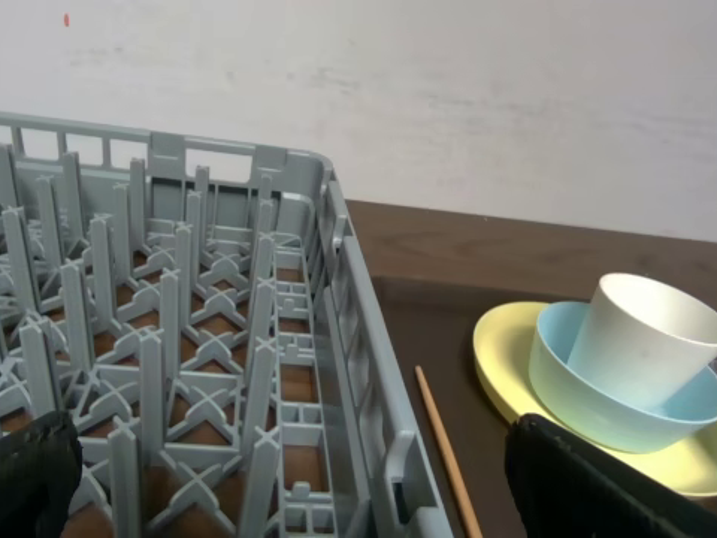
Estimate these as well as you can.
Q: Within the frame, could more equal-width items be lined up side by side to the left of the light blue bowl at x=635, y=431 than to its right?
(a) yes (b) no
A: (a) yes
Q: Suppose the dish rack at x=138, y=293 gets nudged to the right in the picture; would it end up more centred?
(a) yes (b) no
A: (a) yes
